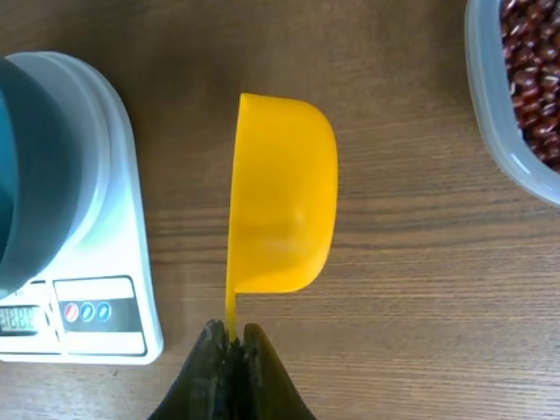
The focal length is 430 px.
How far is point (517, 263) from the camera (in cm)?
21.6
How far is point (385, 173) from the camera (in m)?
0.240
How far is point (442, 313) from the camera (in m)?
0.229
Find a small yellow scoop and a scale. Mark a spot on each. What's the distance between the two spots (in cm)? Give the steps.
Small yellow scoop: pixel (283, 216), depth ≈ 11.2 cm
Scale: pixel (79, 318), depth ≈ 29.7 cm
Gap in the image plane ≈ 15.0 cm
Depth gap = 29.7 − 11.2 = 18.5 cm
Straight-line distance = √(gap in the image plane² + depth gap²) = √(15.0² + 18.5²) = 23.8 cm
